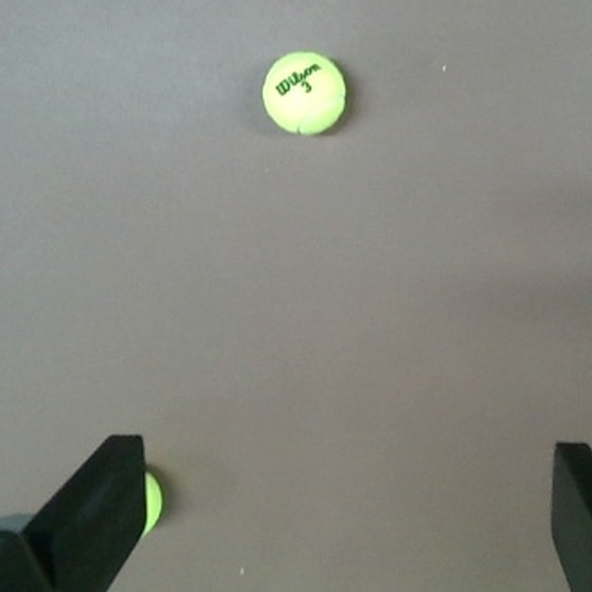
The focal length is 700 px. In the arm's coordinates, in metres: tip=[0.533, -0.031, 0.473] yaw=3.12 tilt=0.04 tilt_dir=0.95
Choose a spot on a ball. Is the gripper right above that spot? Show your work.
Ball: at (303, 93)
Where the gripper would land: (393, 225)
Error right in the picture ≈ -0.071 m
Error up in the picture ≈ 0.117 m
Picture right, in the arm's axes = (cos(yaw), sin(yaw)) = (cos(3.12), sin(3.12)) = (-1.000, 0.022)
Picture up, in the arm's axes = (-sin(yaw), cos(yaw)) = (-0.022, -1.000)
Move = error right × picture right + error up × picture up = -0.071 × (-1.000, 0.022) + 0.117 × (-0.022, -1.000) = (0.068, -0.119) m
Target = tip + move = (0.533, -0.031) + (0.068, -0.119) = (0.601, -0.150) m
Distance to move = √(0.068² + (-0.119)²) = 0.137 m
Lined up (within 0.02 m)? 0.137 ≥ 0.02, so no
